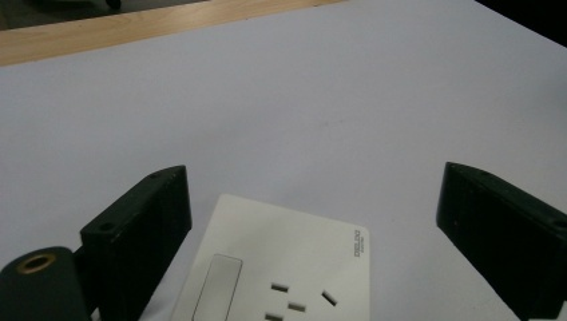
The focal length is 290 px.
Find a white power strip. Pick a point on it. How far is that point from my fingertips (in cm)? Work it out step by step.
Where the fingertips would meet: pixel (308, 179), depth ≈ 11.4 cm
White power strip: pixel (281, 274), depth ≈ 13.6 cm
Forward = object depth - fingertip depth = 13.6 - 11.4 = 2.2 cm
Right of the fingertips ≈ -1.1 cm
Down from the fingertips ≈ 4.6 cm
Straight-line distance = √(forward² + right² + down²) = √(2.2² + (-1.1)² + 4.6²) = 5.2 cm
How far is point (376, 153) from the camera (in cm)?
22.8
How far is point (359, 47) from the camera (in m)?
0.32
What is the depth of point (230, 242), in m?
0.14
